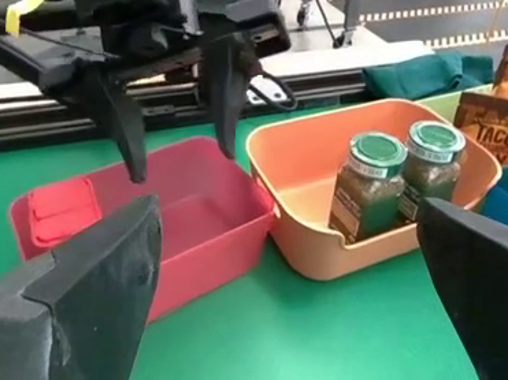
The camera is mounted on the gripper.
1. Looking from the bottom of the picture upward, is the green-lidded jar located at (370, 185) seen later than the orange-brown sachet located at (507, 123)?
no
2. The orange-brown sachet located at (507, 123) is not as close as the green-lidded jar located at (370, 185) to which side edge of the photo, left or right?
left
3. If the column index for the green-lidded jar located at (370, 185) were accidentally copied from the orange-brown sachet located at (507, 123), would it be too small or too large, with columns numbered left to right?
too large
